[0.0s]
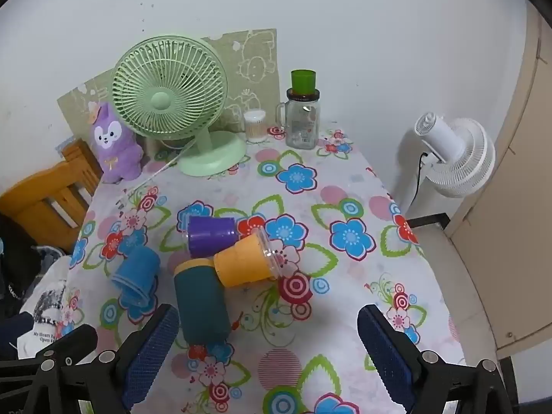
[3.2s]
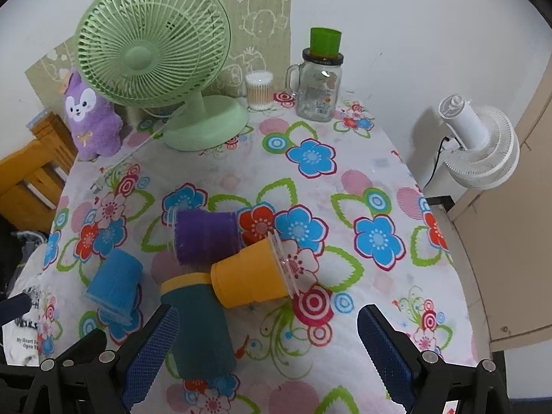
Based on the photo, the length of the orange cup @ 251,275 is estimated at 8cm.
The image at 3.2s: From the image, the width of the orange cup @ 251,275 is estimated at 6cm.
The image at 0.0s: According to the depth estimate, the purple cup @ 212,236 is 34cm from the camera.
